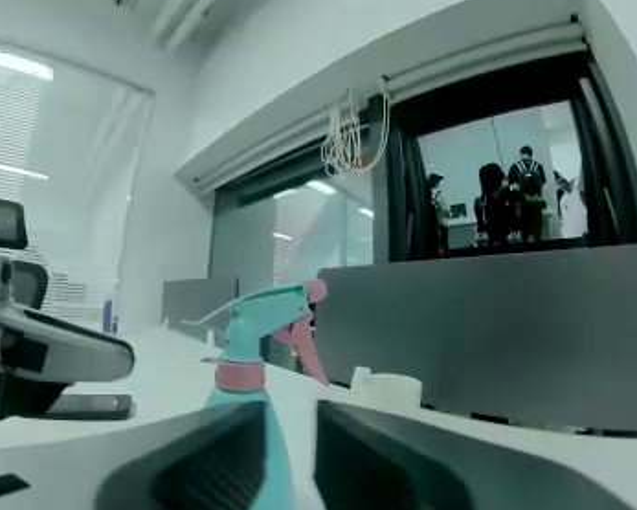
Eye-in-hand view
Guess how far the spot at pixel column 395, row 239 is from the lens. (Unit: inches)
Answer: Approximately 37.7 in
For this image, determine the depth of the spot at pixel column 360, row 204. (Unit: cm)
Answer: Approximately 136.3 cm
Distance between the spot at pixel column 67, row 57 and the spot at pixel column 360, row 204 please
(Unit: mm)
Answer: Approximately 2107 mm
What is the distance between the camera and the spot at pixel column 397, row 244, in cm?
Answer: Approximately 95.8 cm
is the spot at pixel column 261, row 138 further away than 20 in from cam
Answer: Yes
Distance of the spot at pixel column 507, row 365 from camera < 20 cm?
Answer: No
